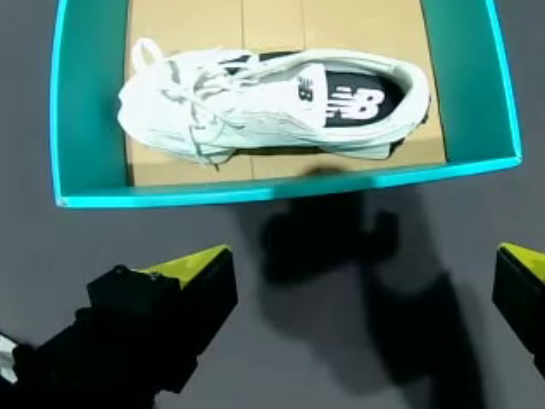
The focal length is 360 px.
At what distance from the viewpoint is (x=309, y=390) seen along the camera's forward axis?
1.330 feet

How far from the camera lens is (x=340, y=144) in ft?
0.961

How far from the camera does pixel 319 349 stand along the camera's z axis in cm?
39.9

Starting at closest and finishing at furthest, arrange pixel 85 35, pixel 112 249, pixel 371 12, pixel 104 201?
pixel 104 201 < pixel 85 35 < pixel 371 12 < pixel 112 249

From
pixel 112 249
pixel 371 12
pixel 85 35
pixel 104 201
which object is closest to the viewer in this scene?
pixel 104 201

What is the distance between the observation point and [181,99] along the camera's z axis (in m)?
0.300

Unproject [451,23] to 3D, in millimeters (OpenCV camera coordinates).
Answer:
(170, -175, 293)

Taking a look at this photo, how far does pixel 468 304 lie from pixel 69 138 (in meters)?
0.448

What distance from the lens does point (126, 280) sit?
0.090 meters

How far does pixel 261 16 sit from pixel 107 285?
35.6cm

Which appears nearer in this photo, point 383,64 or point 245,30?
point 383,64

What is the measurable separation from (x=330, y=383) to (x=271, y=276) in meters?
0.153

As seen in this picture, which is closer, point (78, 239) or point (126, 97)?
point (126, 97)

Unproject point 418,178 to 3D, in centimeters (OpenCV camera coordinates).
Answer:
(10.0, -1.6, 24.0)

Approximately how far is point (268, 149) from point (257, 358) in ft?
0.784

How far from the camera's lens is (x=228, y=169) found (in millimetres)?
380

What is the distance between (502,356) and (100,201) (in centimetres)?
48.8

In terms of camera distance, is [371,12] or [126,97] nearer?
[126,97]

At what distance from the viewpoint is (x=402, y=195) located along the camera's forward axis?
378 mm

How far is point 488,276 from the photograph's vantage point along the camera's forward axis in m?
0.382

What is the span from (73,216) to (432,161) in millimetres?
424

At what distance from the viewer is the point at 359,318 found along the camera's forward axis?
1.291ft

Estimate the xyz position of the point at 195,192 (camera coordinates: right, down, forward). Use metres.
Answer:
(-0.056, -0.007, 0.263)
